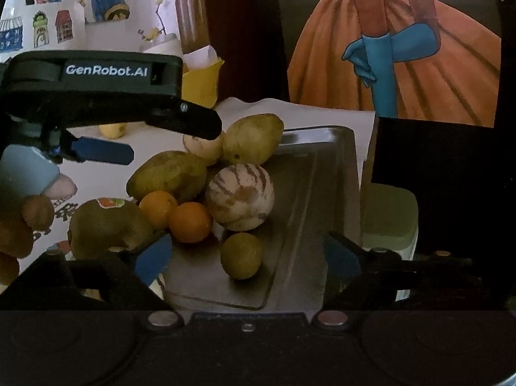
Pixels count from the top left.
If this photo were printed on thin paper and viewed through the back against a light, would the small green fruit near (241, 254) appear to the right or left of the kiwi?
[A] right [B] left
B
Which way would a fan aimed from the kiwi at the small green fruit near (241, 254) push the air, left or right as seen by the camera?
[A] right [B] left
A
